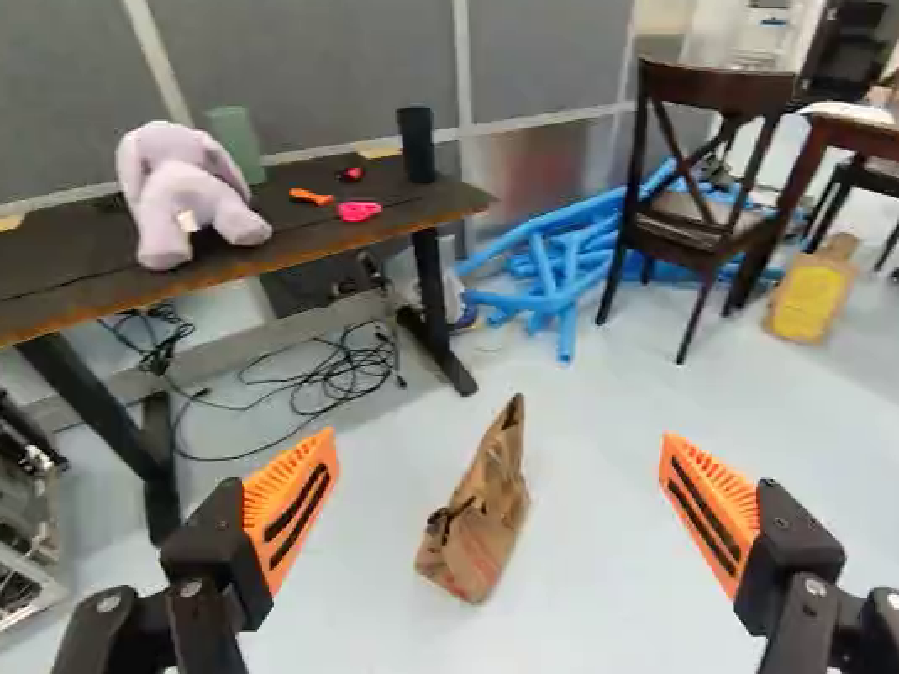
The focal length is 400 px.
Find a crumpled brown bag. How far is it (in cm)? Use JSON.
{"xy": [479, 520], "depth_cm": 79.6}
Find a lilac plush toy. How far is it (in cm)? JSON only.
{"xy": [182, 199], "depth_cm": 71.2}
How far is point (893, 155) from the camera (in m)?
1.166
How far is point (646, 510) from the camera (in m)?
1.063
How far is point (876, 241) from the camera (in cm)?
232.6
